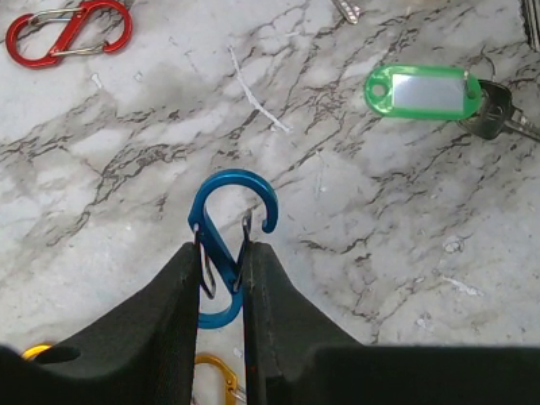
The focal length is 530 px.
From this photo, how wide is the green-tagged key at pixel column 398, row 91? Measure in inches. 0.9 inches
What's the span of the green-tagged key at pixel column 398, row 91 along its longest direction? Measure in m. It measures roughly 0.049 metres.
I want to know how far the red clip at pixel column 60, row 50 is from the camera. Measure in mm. Estimated at 211 millimetres.
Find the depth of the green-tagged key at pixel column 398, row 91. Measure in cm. 22.1 centimetres or so.
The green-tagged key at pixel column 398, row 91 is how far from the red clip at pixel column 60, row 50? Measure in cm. It comes to 13.9 centimetres.
